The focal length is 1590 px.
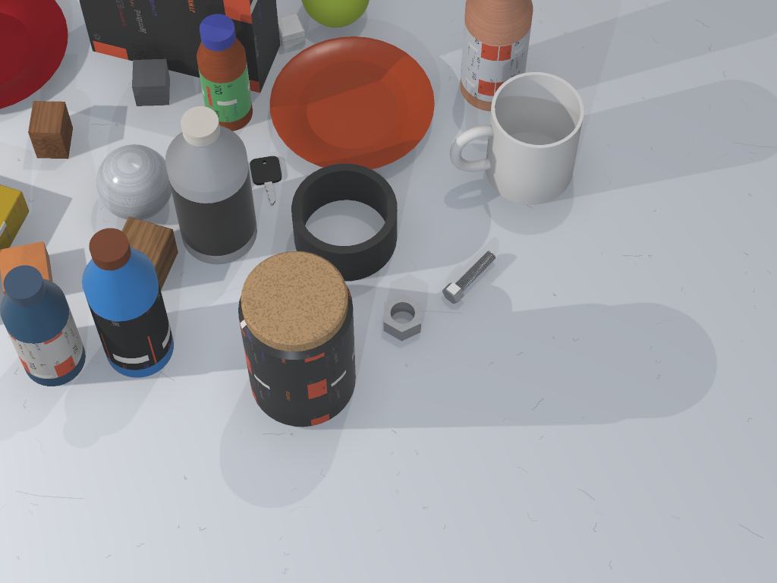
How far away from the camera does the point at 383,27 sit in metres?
1.516

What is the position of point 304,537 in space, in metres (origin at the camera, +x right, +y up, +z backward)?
(-0.067, -0.197, -1.270)

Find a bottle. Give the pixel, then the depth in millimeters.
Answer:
(211, 188), 1286 millimeters

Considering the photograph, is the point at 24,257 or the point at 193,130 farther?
the point at 24,257

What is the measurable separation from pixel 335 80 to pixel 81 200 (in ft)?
0.855

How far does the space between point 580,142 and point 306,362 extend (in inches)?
15.47

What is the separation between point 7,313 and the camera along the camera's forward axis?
4.095 ft

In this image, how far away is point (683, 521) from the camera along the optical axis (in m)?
1.276

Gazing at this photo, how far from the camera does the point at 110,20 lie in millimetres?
1447

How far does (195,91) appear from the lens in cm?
147.9

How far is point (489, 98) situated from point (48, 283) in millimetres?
444

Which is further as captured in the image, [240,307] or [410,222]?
[410,222]

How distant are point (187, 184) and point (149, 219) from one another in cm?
13.8

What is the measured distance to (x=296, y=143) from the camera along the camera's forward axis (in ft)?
4.703

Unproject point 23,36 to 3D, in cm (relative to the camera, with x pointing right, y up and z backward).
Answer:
(-34.6, 24.2, -150.5)

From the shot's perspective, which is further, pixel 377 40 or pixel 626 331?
pixel 377 40

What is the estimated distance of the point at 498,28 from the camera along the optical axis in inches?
53.76

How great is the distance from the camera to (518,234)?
1.405 meters
